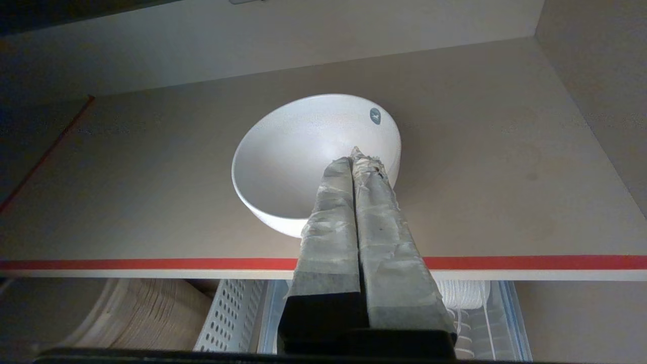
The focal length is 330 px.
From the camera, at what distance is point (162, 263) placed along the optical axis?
0.264 meters

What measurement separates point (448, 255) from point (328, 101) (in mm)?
146

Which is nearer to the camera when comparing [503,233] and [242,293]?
[503,233]

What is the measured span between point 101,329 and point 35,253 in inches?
4.33

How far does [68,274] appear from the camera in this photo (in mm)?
287

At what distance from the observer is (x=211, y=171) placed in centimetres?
32.1

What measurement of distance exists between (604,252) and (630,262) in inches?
0.49

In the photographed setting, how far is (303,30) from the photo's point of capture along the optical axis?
0.377 metres

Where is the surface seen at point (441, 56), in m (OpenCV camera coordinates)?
(0.136, -0.148, 0.369)

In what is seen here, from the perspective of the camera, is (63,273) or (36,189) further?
(36,189)

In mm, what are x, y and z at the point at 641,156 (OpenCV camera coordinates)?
(201, -18, 200)

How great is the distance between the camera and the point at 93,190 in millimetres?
340

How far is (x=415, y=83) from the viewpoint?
343mm

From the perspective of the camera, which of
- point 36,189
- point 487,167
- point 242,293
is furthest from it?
point 242,293

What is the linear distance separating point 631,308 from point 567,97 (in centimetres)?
17.6

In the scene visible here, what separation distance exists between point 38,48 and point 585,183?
627 mm

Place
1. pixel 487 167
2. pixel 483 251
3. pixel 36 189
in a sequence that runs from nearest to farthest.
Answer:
pixel 483 251
pixel 487 167
pixel 36 189

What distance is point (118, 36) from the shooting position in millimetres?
399

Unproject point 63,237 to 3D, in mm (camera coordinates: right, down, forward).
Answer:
(-249, 51, 306)

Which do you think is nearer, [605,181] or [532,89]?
[605,181]

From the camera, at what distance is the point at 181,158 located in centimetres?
34.2

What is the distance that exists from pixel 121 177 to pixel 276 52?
0.755ft

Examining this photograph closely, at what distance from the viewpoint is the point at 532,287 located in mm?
370
